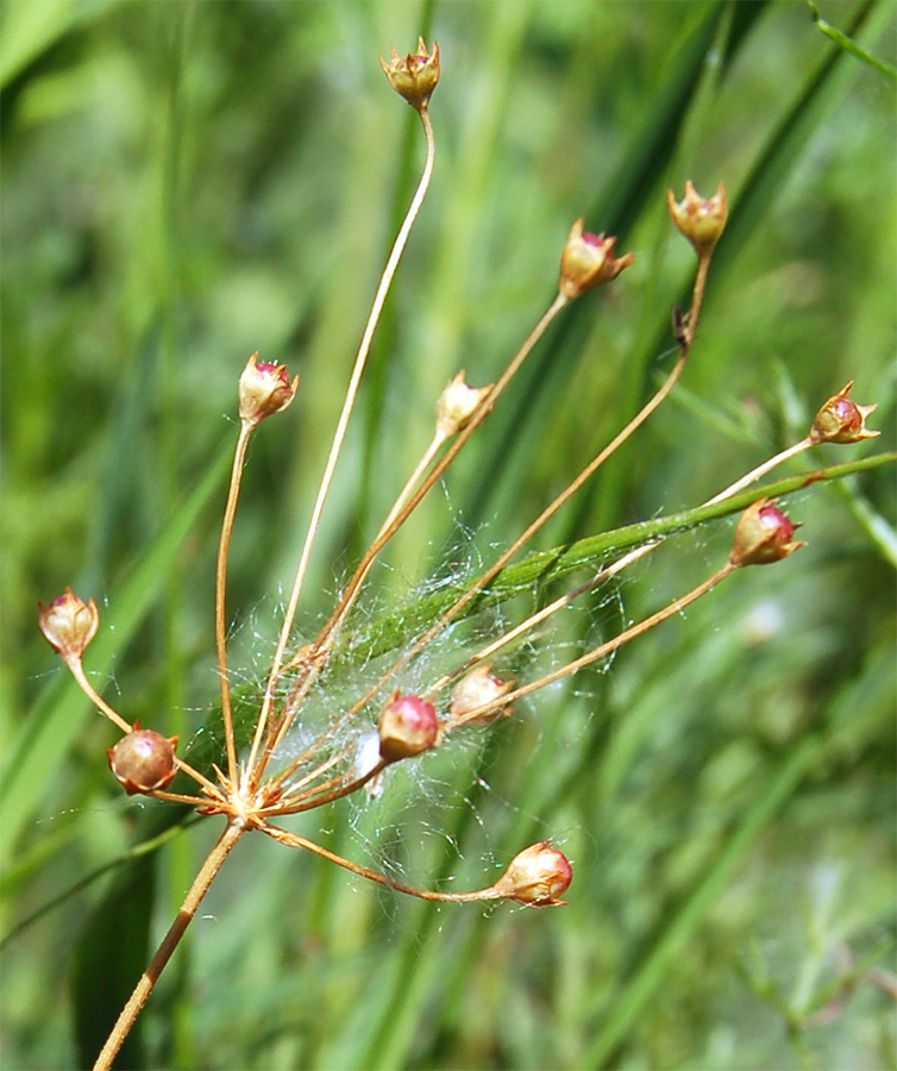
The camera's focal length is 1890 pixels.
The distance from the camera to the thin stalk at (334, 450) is 10.2 cm.
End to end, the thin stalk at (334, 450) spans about 3.8 cm.
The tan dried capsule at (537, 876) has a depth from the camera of 9.9 cm.
